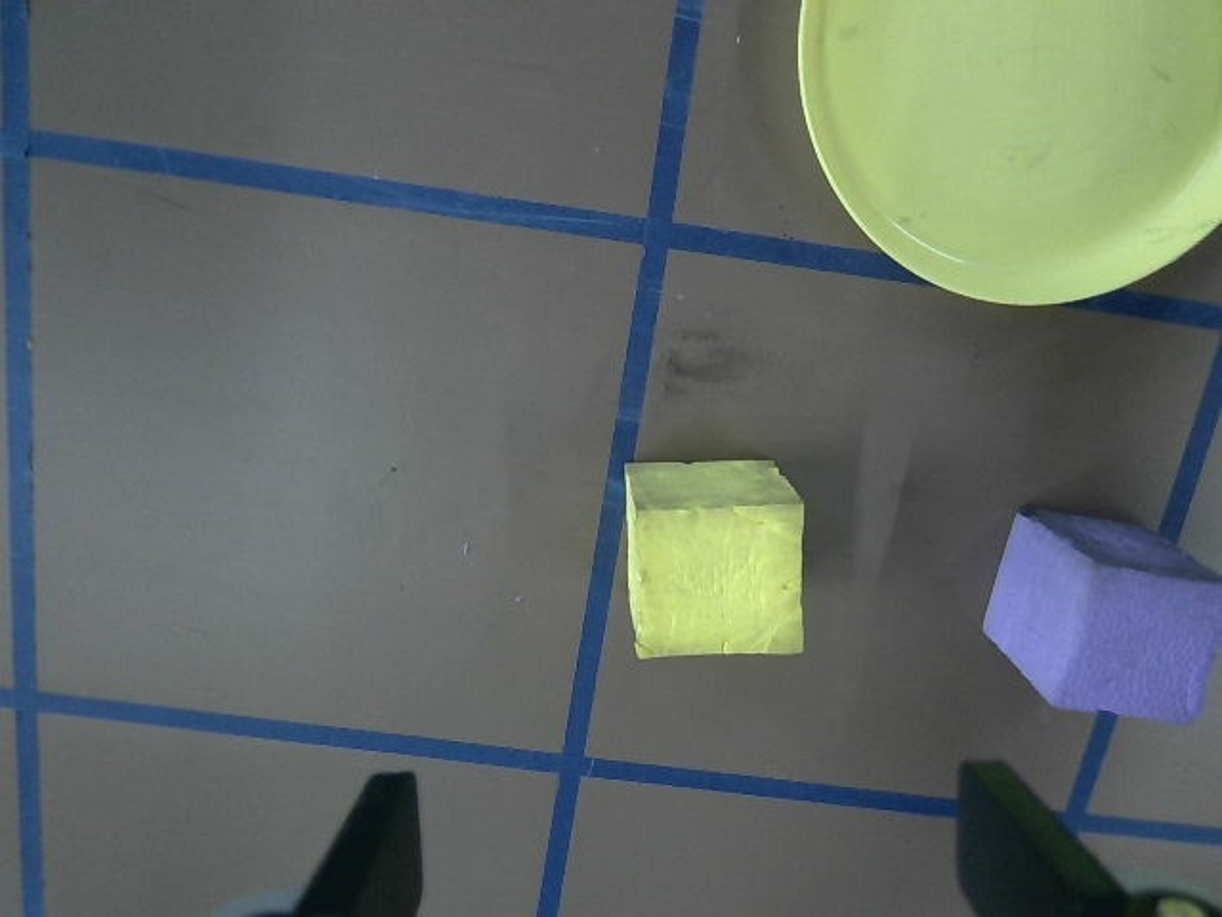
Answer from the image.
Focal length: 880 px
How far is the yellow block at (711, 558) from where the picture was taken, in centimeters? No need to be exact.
32
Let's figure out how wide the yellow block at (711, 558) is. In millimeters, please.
63
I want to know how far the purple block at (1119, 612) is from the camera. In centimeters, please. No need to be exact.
32
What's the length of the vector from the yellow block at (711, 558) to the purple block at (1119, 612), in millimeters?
150
